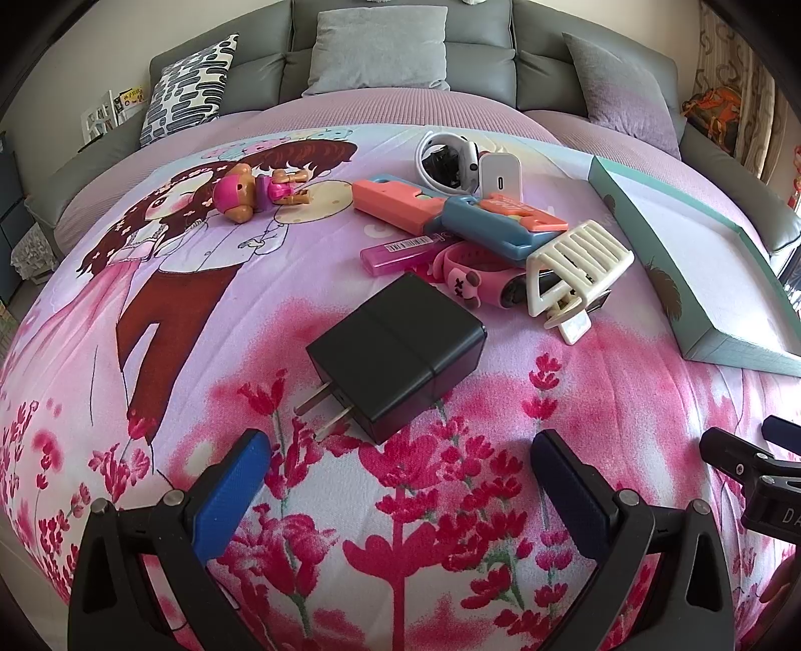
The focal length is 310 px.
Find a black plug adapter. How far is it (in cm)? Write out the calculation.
Location: (407, 344)
Endpoints: (363, 303), (437, 399)
Size in the image = √((437 - 363)² + (399 - 303)²) = 121 px
True size ≈ 4.3 cm
Depth = focal length · true size / size in the image = 310 · 4.3 / 121 = 11.0 cm
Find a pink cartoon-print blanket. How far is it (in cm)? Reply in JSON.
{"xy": [168, 335], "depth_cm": 13.3}
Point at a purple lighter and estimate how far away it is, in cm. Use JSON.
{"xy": [396, 256], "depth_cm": 15.3}
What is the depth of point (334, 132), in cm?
31.8
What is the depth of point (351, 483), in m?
0.096
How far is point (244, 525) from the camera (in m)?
0.083
